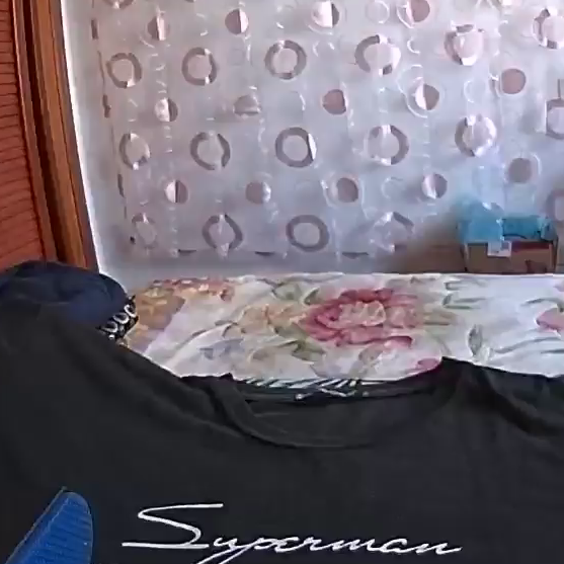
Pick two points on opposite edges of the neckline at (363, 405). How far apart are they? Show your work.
Physical size: about 17.5 cm
Edge pixels: (226, 417), (455, 398)
Size in pixels = sqrt((455 - 226)^2 + (417 - 398)^2) = 230 px
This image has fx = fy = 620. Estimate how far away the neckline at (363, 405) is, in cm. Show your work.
Depth = focal length * physical size / size in pixels = 620 * 17.5 / 230 = 47.2 cm
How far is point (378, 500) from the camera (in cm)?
36.2
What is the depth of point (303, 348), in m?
1.24
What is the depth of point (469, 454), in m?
0.40
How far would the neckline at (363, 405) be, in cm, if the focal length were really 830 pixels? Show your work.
Depth = focal length * physical size / size in pixels = 830 * 17.5 / 230 = 63.2 cm
